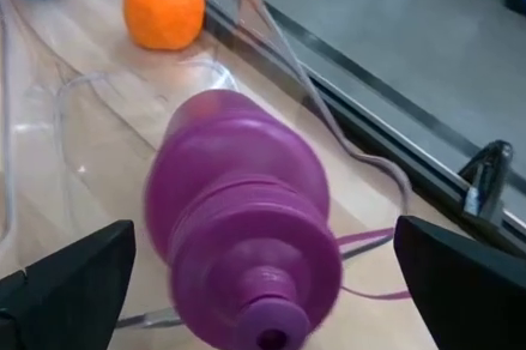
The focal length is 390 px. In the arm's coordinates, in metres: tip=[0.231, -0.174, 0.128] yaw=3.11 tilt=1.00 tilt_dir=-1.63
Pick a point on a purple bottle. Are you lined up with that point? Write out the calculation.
Purple bottle: at (240, 241)
Spot straight below the gripper: (274, 243)
Gap right in the picture ≈ -0.010 m
Gap up in the picture ≈ -0.003 m
Picture right, in the arm's axes = (cos(yaw), sin(yaw)) = (cos(3.11), sin(3.11)) = (-1.000, 0.032)
Picture up, in the arm's axes = (-sin(yaw), cos(yaw)) = (-0.032, -1.000)
Move = gap right * picture right + gap up * picture up = -0.010 * (-1.000, 0.032) + (-0.003) * (-0.032, -1.000) = (0.010, 0.003) m
Goal = tip + move = (0.231, -0.174) + (0.010, 0.003) = (0.241, -0.171) m
Length of the move = sqrt(0.010^2 + 0.003^2) = 0.010 m
Lined up (within 0.02 m)? 0.010 < 0.02, so yes
